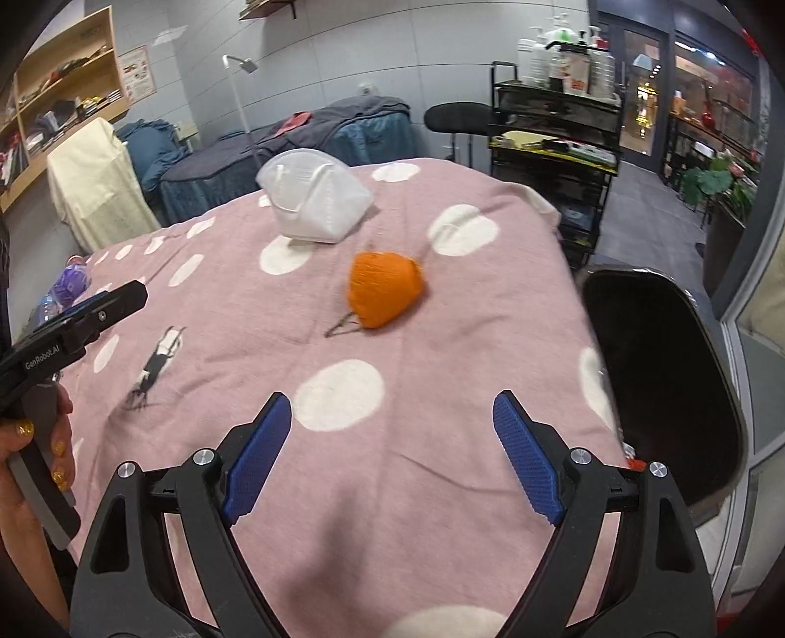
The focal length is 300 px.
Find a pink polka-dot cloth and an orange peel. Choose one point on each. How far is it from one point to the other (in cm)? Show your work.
Pink polka-dot cloth: pixel (442, 491), depth ≈ 12.6 cm
Orange peel: pixel (385, 288), depth ≈ 23.8 cm
Gap across the image ≈ 10.9 cm
Depth gap = 23.8 - 12.6 = 11.2 cm
Straight-line distance = √(gap across the image² + depth gap²) = √(10.9² + 11.2²) = 15.6 cm
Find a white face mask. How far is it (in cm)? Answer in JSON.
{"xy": [314, 197], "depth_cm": 28.6}
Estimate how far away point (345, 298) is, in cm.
28.2
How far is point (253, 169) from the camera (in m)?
0.914
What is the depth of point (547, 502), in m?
0.063
